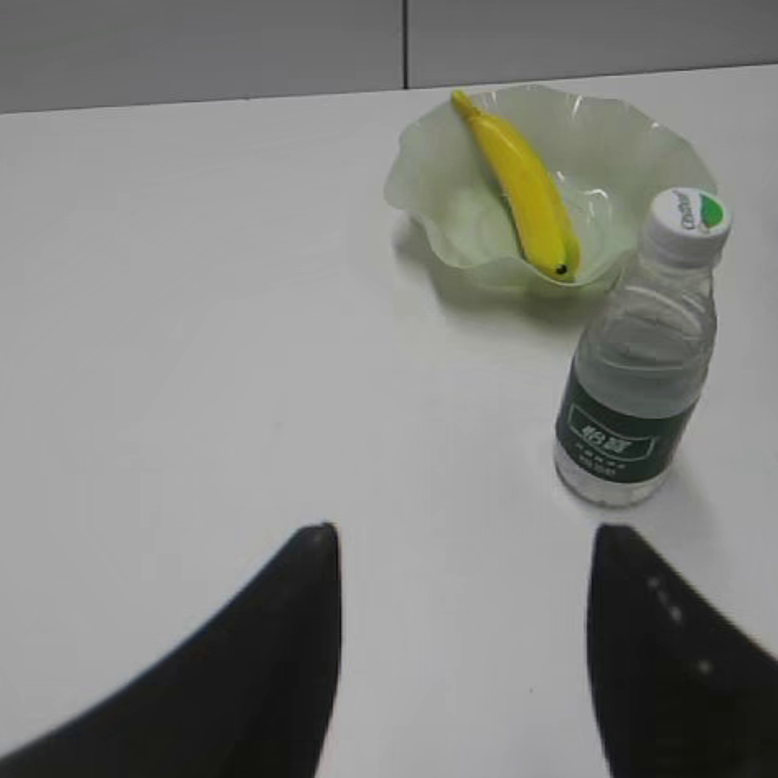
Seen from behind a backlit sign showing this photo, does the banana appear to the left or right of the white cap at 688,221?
Right.
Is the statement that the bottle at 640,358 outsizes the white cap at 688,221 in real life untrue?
No.
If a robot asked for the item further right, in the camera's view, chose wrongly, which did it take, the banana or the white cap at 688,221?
The banana.
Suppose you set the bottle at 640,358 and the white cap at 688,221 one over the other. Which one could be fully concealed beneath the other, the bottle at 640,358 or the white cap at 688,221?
The white cap.
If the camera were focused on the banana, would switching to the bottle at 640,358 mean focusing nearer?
Yes.
